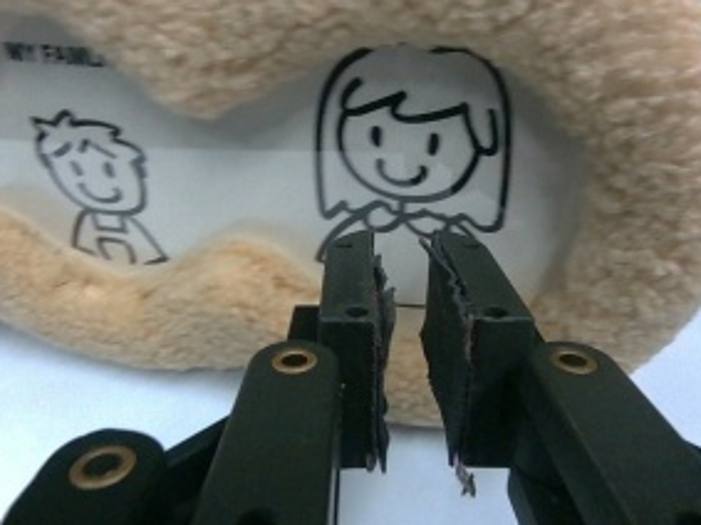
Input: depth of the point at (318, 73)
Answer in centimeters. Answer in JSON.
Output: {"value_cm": 11.0}
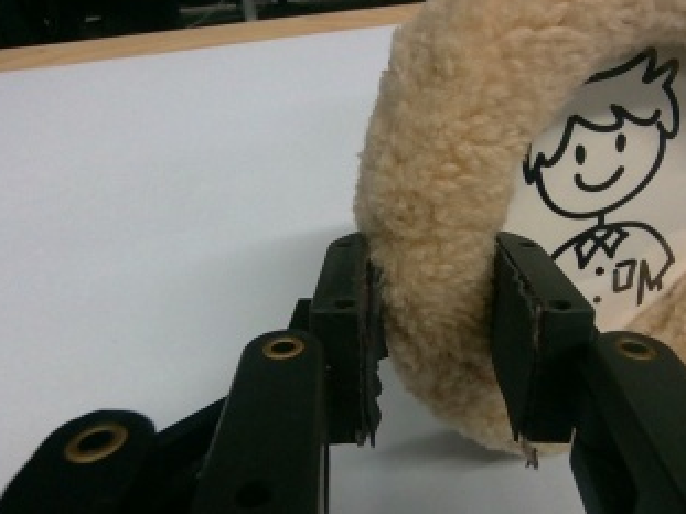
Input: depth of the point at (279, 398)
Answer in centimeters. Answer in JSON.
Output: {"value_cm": 6.3}
